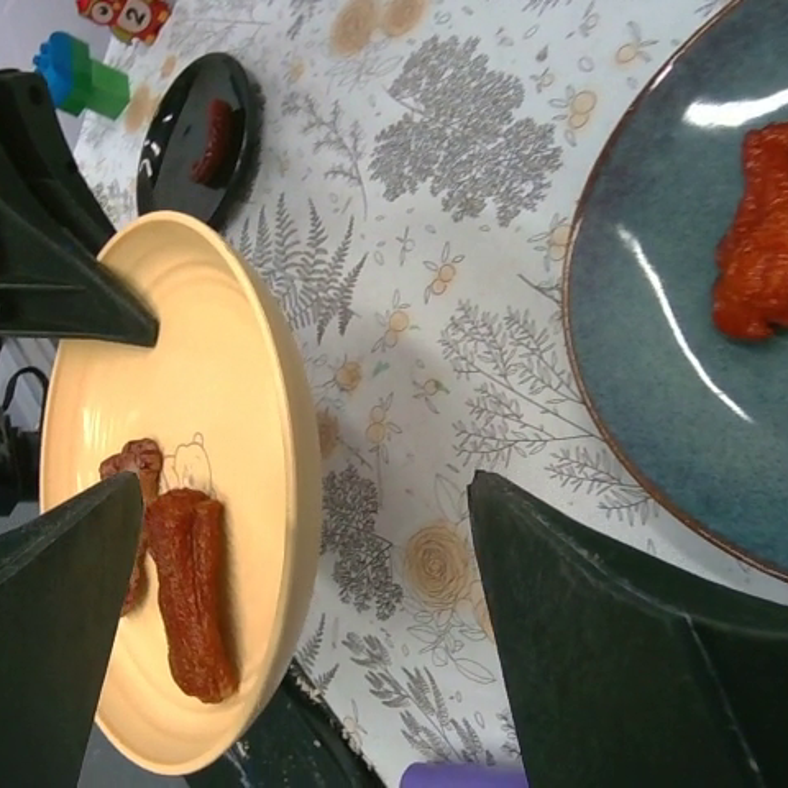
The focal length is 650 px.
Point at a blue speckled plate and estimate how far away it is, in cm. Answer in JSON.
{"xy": [721, 426], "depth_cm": 22.0}
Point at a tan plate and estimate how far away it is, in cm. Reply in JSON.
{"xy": [220, 393], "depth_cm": 24.0}
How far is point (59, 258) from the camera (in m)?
0.266
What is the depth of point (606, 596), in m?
0.079
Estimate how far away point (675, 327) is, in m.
0.236
